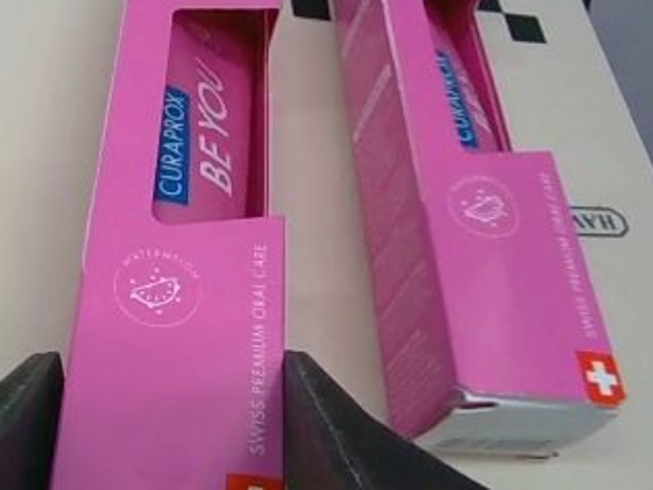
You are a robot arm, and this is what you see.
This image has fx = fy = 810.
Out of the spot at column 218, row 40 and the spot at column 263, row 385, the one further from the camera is the spot at column 218, row 40.
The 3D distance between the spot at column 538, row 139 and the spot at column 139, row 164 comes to 13.4 centimeters.
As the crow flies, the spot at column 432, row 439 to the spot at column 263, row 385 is 4.6 centimeters.
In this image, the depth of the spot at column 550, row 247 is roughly 17.6 centimeters.
